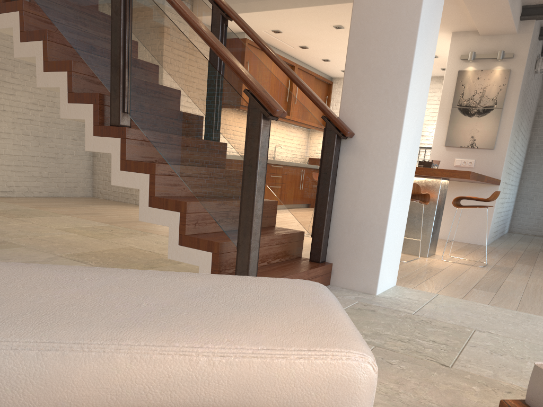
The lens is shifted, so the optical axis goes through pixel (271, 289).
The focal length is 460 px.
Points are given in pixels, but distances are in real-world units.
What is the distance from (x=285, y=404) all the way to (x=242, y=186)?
71.0 inches

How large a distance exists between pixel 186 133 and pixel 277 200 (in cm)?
642

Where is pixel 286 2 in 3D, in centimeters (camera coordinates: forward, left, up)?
(609, -20, 378)

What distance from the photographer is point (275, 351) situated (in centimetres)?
75

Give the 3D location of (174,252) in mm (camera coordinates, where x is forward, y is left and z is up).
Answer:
(2706, 566, 217)

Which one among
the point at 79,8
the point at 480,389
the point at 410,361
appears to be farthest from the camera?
the point at 79,8

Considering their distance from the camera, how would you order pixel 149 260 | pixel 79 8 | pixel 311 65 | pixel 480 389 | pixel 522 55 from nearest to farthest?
pixel 480 389 < pixel 79 8 < pixel 149 260 < pixel 522 55 < pixel 311 65

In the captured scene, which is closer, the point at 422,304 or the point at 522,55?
the point at 422,304

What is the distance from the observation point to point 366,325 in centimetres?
250

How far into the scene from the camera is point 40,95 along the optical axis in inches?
266

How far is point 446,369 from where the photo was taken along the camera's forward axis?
2.00 meters

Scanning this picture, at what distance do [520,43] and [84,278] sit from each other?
22.8 feet

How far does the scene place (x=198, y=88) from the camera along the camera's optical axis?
8.15 feet

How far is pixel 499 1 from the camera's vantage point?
5.00 m

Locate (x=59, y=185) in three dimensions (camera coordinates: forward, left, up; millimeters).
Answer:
(7325, 3365, 1647)

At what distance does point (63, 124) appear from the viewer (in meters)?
7.17

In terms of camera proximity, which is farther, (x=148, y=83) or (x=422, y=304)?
(x=422, y=304)

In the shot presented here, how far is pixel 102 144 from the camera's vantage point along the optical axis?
2874 millimetres

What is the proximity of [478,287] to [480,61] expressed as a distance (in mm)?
4107

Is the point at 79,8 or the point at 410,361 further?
the point at 79,8

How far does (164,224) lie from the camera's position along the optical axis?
2714 mm

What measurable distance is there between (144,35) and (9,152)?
4992 mm

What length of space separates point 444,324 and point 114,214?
4593mm
